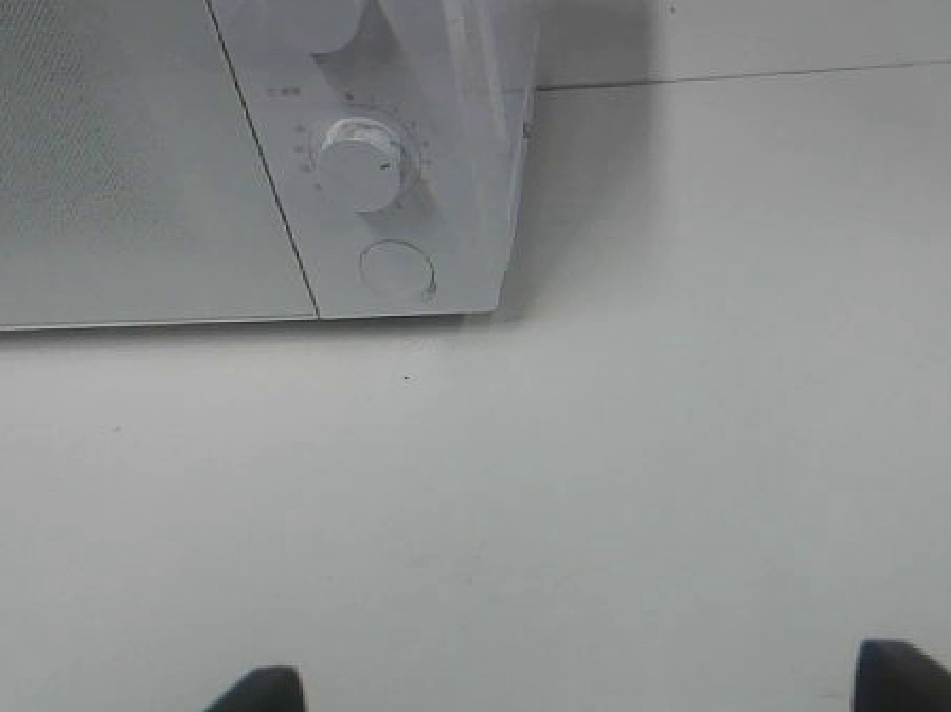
To reach the round white button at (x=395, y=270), the microwave at (x=113, y=153) would have to move horizontally in the image, toward the right.
Vertical direction in the photo, the microwave at (x=113, y=153) to the round white button: down.
